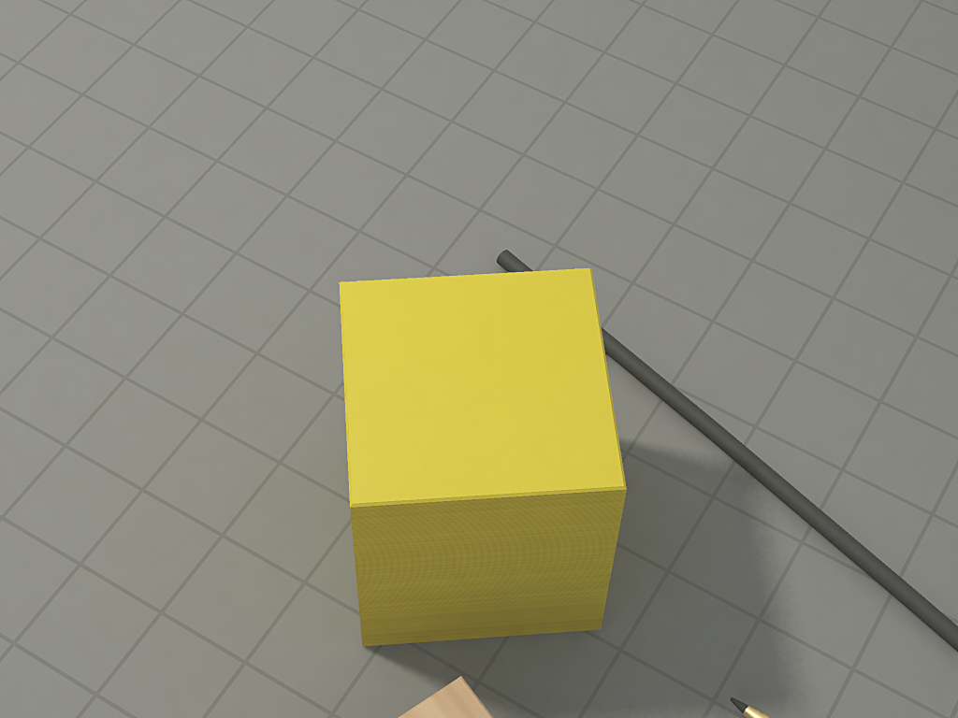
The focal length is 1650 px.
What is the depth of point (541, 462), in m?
0.337
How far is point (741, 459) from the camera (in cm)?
41.1
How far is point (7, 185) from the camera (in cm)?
46.2
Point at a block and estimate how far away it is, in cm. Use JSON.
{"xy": [479, 455], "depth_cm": 33.7}
